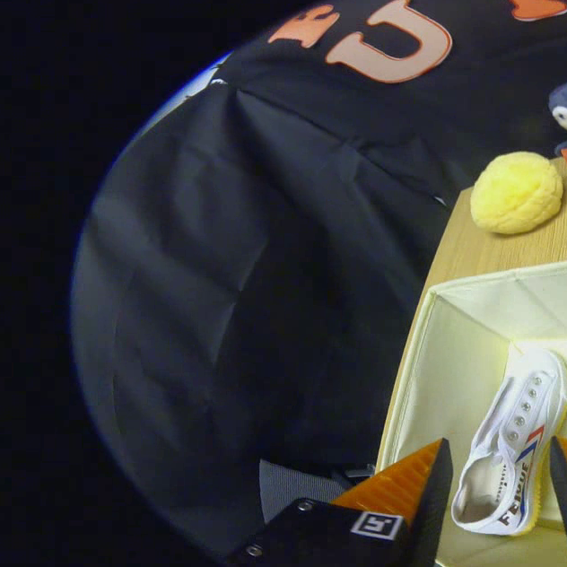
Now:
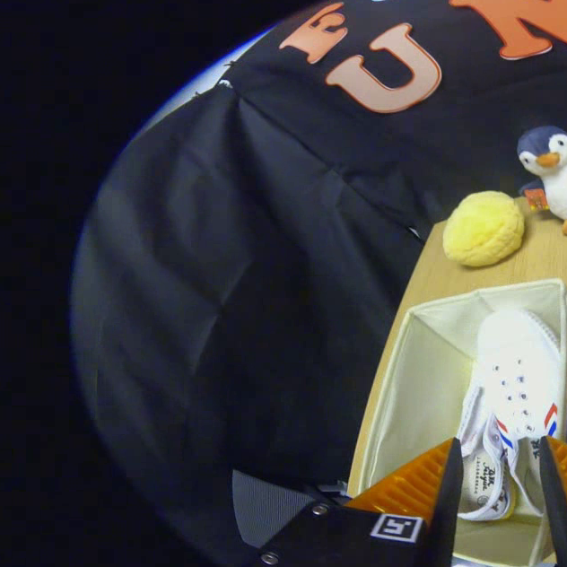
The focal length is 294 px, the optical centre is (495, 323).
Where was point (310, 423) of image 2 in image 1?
[338, 406]
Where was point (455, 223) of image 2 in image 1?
[484, 187]
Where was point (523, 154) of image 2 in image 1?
[557, 110]
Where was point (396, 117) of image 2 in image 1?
[407, 86]
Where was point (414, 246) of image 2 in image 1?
[440, 215]
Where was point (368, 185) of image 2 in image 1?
[386, 155]
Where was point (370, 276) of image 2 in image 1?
[395, 248]
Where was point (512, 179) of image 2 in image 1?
[543, 142]
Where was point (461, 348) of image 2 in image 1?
[496, 329]
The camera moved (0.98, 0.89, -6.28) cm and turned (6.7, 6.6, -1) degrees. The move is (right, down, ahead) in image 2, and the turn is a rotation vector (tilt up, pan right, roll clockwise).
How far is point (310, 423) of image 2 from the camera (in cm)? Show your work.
In image 1: (338, 406)
Lens distortion: too large to triangulate
Estimated depth ≈ 76.6 cm
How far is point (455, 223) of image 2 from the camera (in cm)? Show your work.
In image 1: (484, 187)
Lens distortion: too large to triangulate
Estimated depth ≈ 50.3 cm
